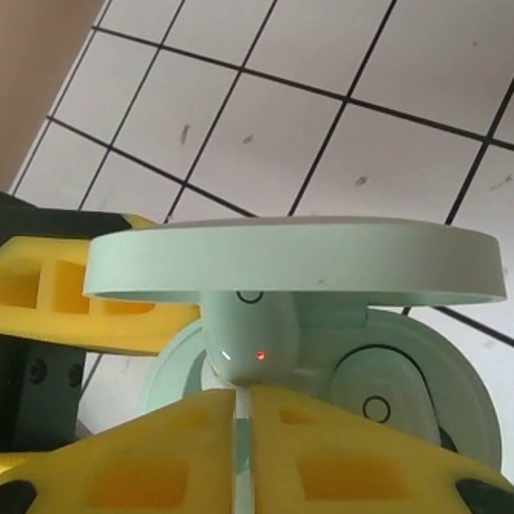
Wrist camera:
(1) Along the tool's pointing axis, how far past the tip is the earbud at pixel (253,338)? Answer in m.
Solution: 0.005 meters
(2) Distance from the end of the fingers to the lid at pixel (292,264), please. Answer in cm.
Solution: 3.1 centimeters
